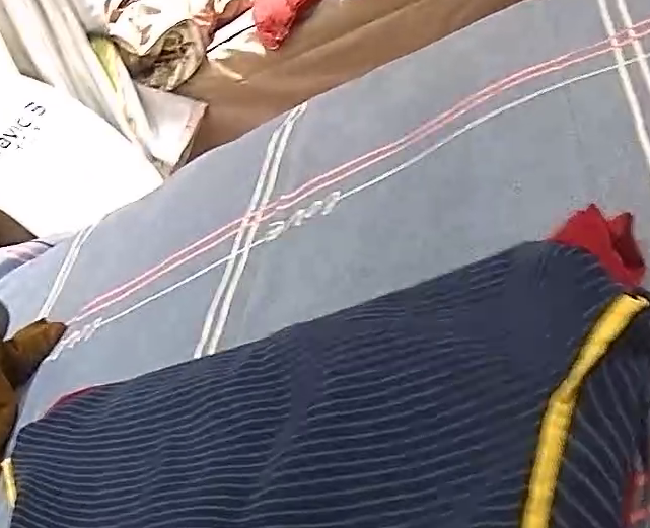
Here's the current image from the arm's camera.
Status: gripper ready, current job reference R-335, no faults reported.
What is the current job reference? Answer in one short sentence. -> The current job reference is R-335.
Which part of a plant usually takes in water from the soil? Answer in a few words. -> The roots
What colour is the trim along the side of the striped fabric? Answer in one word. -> Yellow
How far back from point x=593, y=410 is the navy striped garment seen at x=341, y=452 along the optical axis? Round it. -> By about 0.05 m.
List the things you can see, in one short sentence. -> I can see a striped fabric item, a checked cloth, some red material, a white item with lettering and a brown surface.
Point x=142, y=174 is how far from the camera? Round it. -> I'd say 1.33 m.
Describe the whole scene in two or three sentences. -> A dark striped piece of fabric with a bright edging lies on a checked cloth. Bits of red material stick out from beneath it. Behind the cloth are a brown surface, a white item with dark lettering and some crumpled material.
